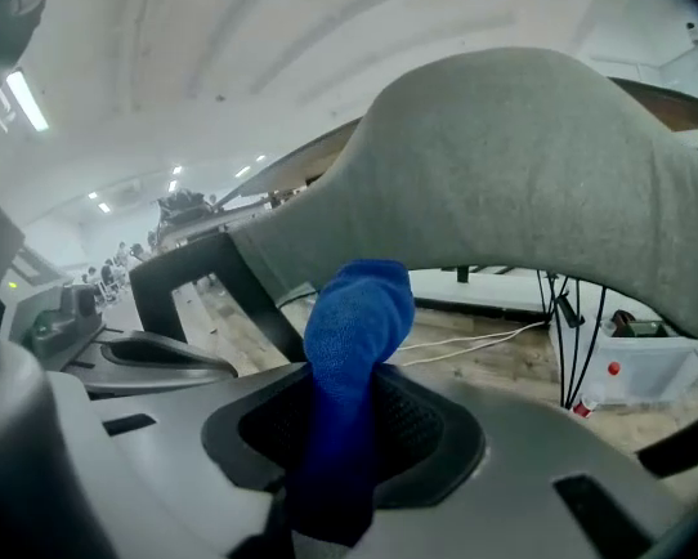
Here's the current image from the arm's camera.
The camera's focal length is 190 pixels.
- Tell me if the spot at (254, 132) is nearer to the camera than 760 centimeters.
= yes
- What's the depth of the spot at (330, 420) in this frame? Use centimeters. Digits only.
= 8.3
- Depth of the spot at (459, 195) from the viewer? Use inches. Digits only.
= 7.4
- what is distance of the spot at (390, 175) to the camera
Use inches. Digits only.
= 8.2
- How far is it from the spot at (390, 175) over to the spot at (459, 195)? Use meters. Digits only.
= 0.080
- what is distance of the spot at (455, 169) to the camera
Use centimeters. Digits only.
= 17.9
